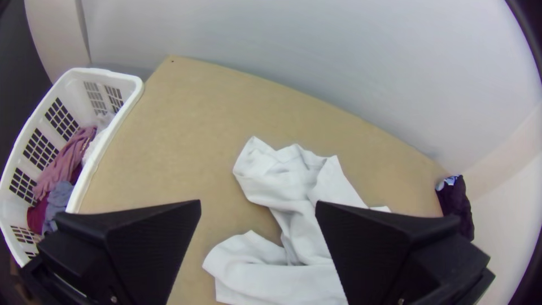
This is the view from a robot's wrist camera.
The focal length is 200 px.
From this vantage point, how far off is the surface at (105, 160)? Roughly is fine. -> 286 millimeters
I want to know how far the surface at (186, 143) is from the camera. Roughly is fine. -> 344 millimeters
how far is it the surface at (383, 279) to the surface at (269, 80)
Roughly is fine. -> 512 millimeters
What distance is there between the surface at (105, 160) and the surface at (212, 68)? Roughly is fine. -> 333 millimeters
I want to know how far the surface at (395, 65) is from the camera. Roughly is fine. -> 368 millimeters
Need depth of the surface at (212, 68) from the camera. Roughly is fine. -> 453 millimeters
